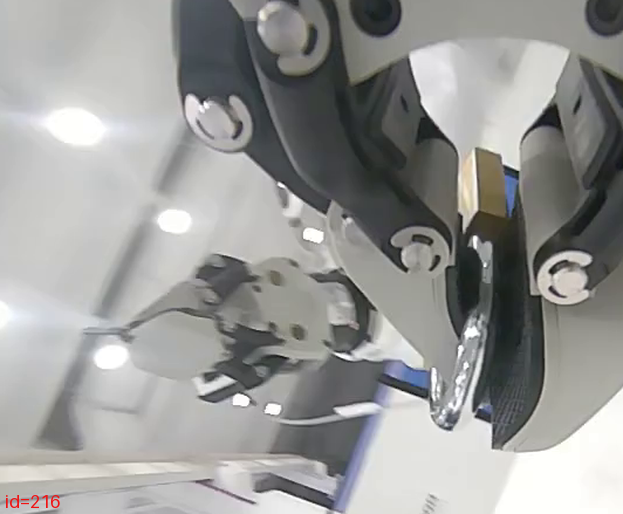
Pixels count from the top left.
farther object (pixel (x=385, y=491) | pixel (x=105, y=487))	pixel (x=105, y=487)
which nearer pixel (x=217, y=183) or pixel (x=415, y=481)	pixel (x=415, y=481)
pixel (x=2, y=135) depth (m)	7.02
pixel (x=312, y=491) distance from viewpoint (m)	8.60
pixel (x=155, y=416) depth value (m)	9.20
